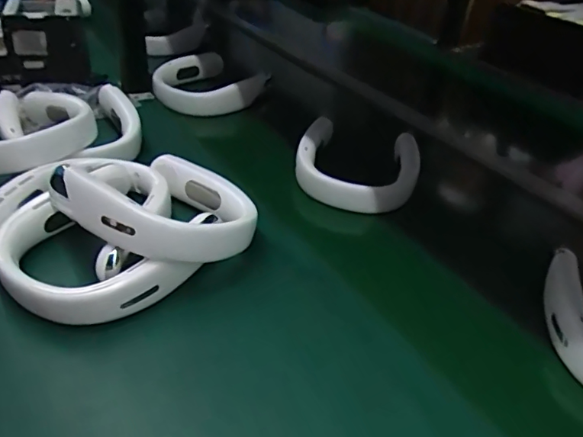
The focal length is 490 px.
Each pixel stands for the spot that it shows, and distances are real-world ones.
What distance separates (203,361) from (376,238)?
34.2 centimetres

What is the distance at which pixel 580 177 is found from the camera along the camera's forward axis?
1.533m

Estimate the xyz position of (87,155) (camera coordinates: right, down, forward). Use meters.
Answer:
(-0.269, -0.083, 0.646)

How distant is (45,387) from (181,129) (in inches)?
23.39

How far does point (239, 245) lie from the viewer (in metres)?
0.530

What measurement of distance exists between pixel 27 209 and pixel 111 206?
4.35 inches

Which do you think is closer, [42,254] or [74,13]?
[42,254]

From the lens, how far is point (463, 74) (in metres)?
1.345

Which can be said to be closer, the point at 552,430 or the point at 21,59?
the point at 552,430

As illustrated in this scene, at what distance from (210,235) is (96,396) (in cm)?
17.7

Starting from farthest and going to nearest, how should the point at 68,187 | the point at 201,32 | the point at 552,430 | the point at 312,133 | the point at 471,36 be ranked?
the point at 471,36 → the point at 201,32 → the point at 312,133 → the point at 68,187 → the point at 552,430

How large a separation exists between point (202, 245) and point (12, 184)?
24.4 cm

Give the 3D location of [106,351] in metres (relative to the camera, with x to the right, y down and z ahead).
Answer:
(-0.170, 0.123, 0.453)

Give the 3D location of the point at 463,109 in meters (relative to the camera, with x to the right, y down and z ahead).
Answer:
(0.509, -0.323, 1.460)

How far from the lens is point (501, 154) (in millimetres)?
1644

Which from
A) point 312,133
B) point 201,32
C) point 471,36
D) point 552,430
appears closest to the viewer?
point 552,430

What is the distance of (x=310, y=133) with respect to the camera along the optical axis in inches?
30.53

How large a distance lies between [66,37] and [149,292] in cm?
54.3

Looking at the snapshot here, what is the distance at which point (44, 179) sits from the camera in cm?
58.5

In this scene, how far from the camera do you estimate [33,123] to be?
0.759 metres

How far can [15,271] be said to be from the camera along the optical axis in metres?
0.468

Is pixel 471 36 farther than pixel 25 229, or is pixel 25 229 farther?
pixel 471 36

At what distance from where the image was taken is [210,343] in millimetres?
490
